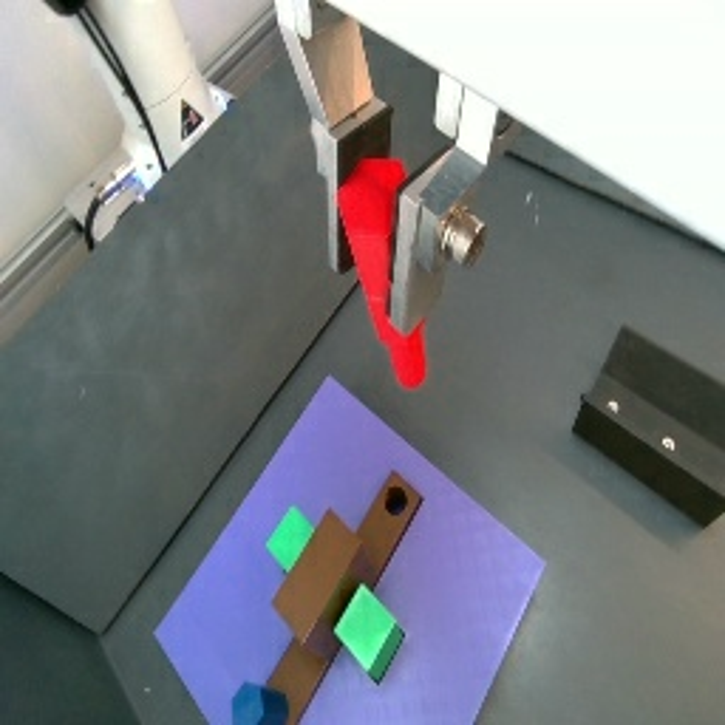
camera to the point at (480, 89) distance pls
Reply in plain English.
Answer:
Looks like 3.0 in.
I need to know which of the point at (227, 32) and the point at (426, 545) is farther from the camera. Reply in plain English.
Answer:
The point at (227, 32) lies farther out.
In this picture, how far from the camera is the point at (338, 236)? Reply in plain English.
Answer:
The depth is 5.8 in.
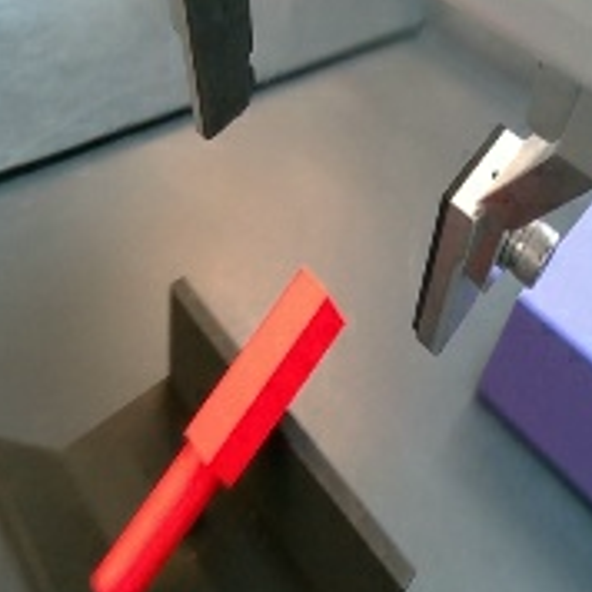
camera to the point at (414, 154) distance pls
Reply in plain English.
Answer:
Looks like 15.8 in.
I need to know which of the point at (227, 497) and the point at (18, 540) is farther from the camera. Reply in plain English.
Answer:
The point at (227, 497) lies farther out.
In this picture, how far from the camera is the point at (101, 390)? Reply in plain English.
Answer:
The depth is 9.1 in.
